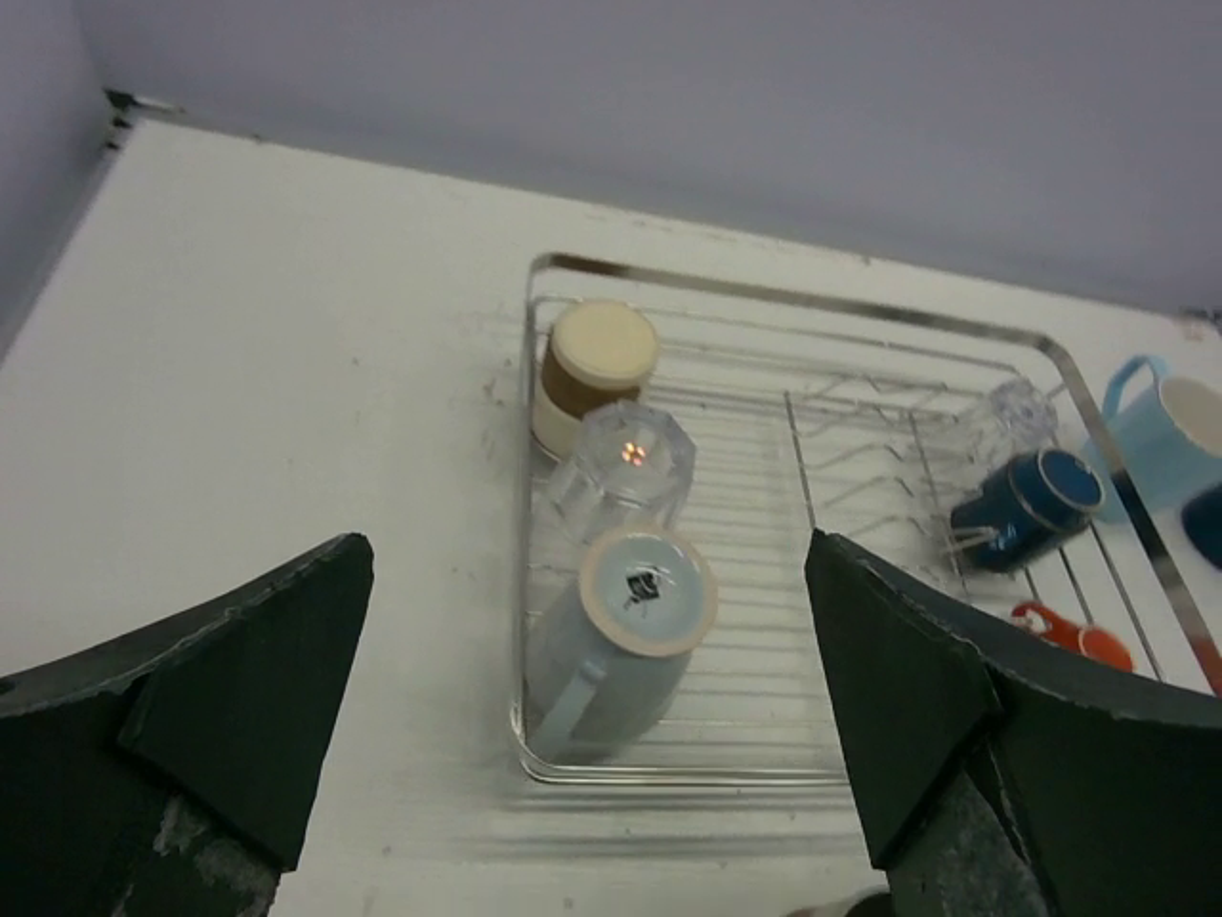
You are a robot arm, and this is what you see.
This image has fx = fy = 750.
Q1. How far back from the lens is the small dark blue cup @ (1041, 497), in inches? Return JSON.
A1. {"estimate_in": 18.4}

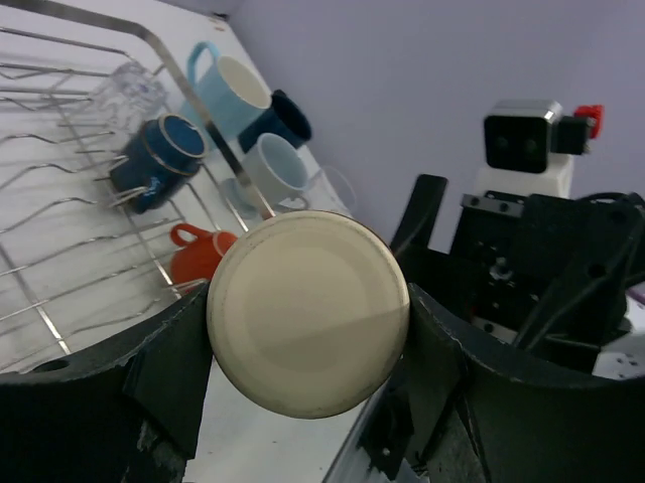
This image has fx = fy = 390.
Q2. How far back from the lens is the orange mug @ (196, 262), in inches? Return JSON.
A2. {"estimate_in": 14.3}

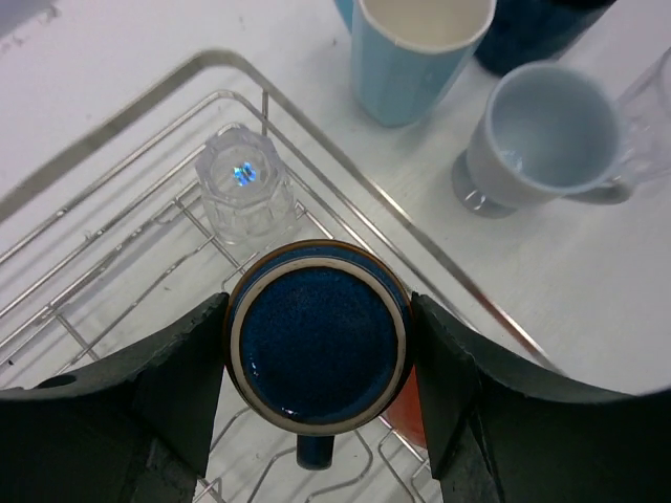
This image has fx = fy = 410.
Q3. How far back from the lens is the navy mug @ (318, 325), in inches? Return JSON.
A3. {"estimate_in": 4.9}

